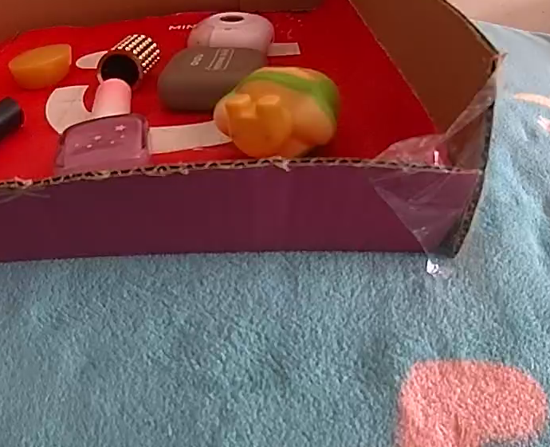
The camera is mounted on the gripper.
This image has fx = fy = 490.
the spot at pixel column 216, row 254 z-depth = 6.0 inches
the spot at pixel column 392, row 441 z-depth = 4.2 inches
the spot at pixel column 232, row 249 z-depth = 6.0 inches
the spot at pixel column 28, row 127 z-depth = 8.4 inches
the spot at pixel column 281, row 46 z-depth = 11.4 inches
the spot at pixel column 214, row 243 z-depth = 5.8 inches
